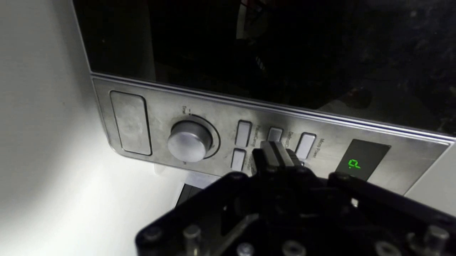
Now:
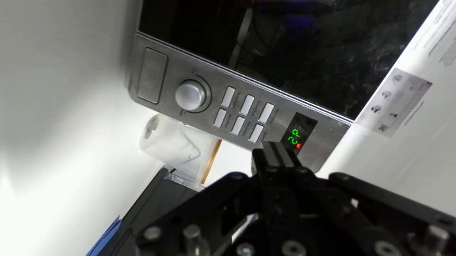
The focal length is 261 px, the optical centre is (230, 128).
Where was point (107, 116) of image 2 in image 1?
[98, 178]
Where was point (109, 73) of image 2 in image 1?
[75, 135]
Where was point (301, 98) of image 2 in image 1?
[360, 120]
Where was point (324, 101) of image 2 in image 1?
[402, 119]
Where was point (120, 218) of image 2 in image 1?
hidden
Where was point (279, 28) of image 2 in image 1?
[305, 23]
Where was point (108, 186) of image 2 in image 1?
[134, 231]
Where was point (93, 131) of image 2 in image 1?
[85, 205]
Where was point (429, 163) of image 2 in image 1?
out of view
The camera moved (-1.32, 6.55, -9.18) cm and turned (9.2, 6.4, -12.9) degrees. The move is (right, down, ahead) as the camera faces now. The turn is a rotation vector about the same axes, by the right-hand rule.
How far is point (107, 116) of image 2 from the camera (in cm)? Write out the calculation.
Same point in image 1: (98, 178)
Lens distortion: small
Corrected for the turn = (98, 178) rotated by (-9.2, -6.4, 12.9) degrees = (39, 190)
Disparity in y = 190 − 116 = 74 px
Pixels from centre = 190 − 128 = 62 px
Depth = (focal length × move down − pixels from centre × move ahead) / disparity = (261 × 6.55 − 62 × (-9.18)) / 74 = (1709.55 − (-569.16)) / 74 = 2278.71 / 74 = 30.8 cm
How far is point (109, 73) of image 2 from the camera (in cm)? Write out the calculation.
Same point in image 1: (75, 135)
Lens distortion: small
Corrected for the turn = (75, 135) rotated by (-9.2, -6.4, 12.9) degrees = (29, 138)
Disparity in x = 29 − 109 = -80 px
Pixels from centre = 29 − 230 = -201 px
Depth = (focal length × move right − pixels from centre × move ahead) / disparity = (261 × (-1.32) − (-201) × (-9.18)) / (-80) = (-344.52 − 1845.18) / (-80) = -2189.7 / (-80) = 27.4 cm
